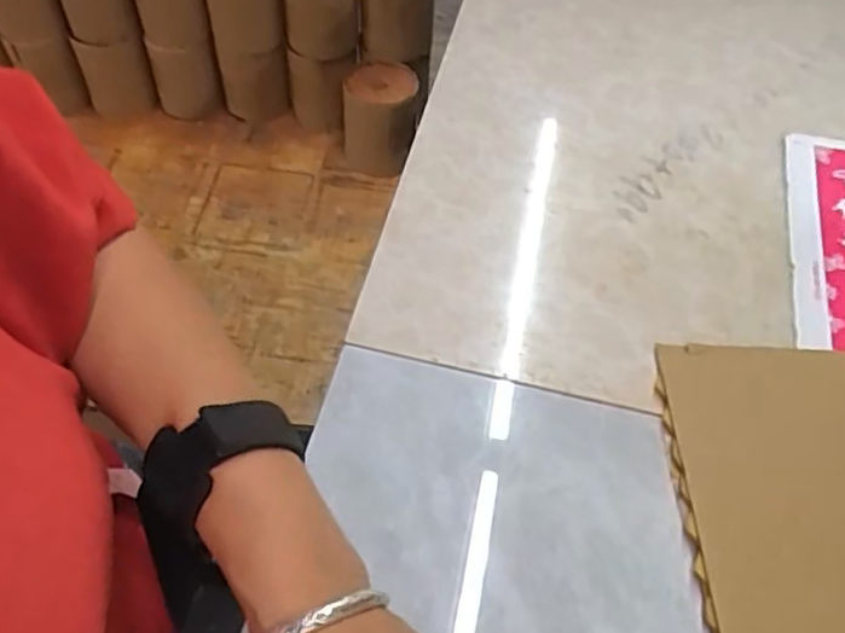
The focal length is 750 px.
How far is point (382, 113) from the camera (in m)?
0.840
